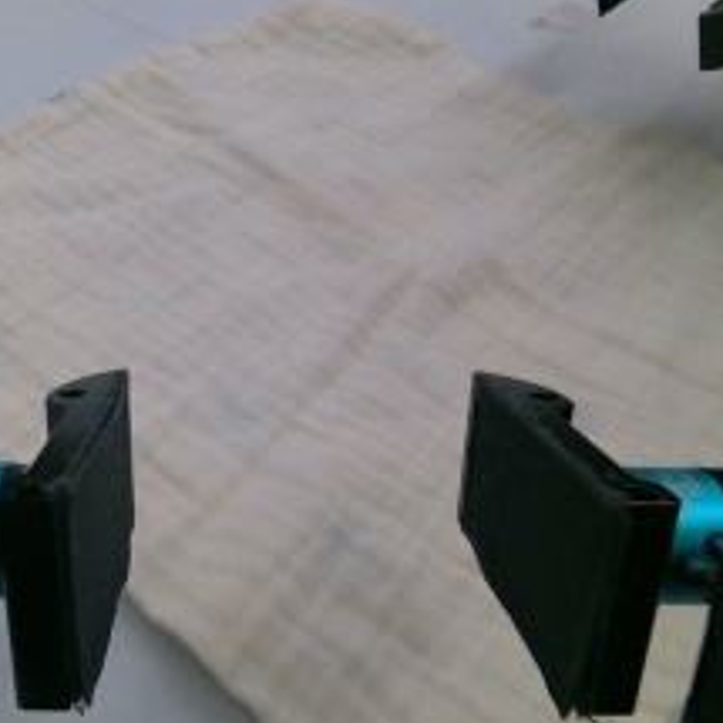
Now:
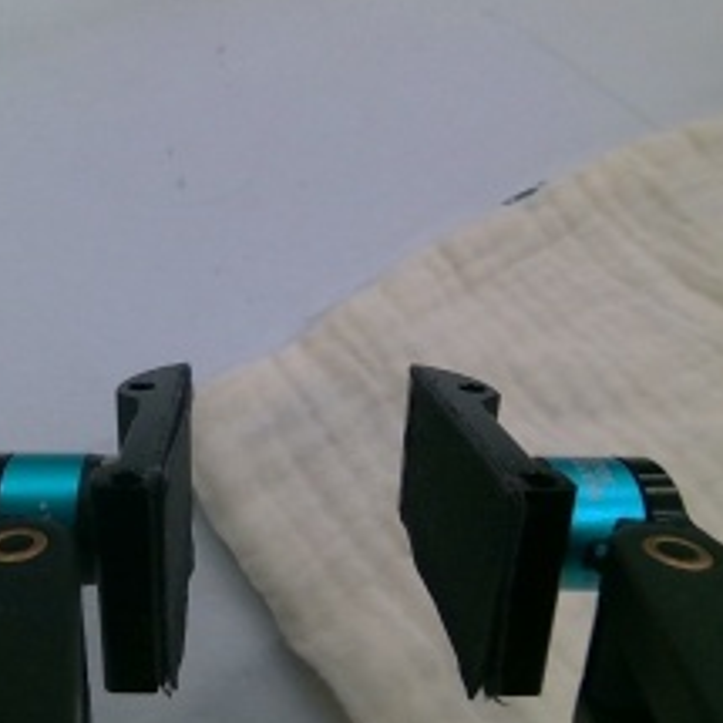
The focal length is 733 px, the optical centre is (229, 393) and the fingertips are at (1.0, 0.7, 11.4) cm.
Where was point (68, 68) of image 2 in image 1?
out of view
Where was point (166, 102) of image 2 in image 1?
out of view
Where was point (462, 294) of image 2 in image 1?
[5, 159]
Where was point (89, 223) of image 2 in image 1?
out of view
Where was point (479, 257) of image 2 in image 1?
[18, 136]
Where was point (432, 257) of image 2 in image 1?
out of view
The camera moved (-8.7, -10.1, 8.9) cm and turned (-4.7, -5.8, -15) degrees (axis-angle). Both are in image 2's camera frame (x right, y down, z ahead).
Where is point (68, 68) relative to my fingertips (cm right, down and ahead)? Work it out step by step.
Match in image 1: out of view, so can't triangulate
Depth ≈ 20.6 cm
Right of the camera = (x - centre x) × depth / focal length = (68 - 229) × 20.6 / 733 = -4.5 cm
Down from the camera = (y - centre y) × depth / focal length = (68 - 393) × 20.6 / 733 = -9.1 cm
From the fingertips = (right, down, depth) - fingertips = (-4.5, -9.1, 20.6) - (1.0, 0.7, 11.4) = (-5.5, -9.8, 9.2) cm
Between the fingers? no
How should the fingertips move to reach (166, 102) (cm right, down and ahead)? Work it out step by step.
Match in image 1: out of view, so can't triangulate
Depth ≈ 20.5 cm
Right of the camera = (x - centre x) × depth / focal length = (166 - 229) × 20.5 / 733 = -1.8 cm
Down from the camera = (y - centre y) × depth / focal length = (102 - 393) × 20.5 / 733 = -8.1 cm
From the fingertips = (right, down, depth) - fingertips = (-1.8, -8.1, 20.5) - (1.0, 0.7, 11.4) = (-2.8, -8.8, 9.1) cm
Between the fingers? no
